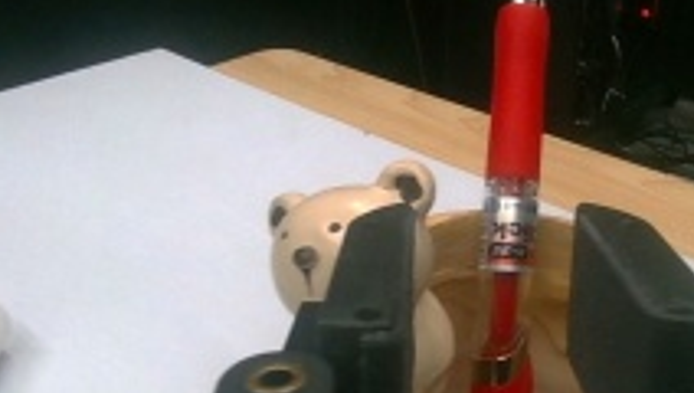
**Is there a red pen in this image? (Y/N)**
Y

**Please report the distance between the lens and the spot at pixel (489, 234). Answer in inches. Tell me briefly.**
Looks like 5.4 inches.

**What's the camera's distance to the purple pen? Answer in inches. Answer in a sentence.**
I can't spot any purple pen.

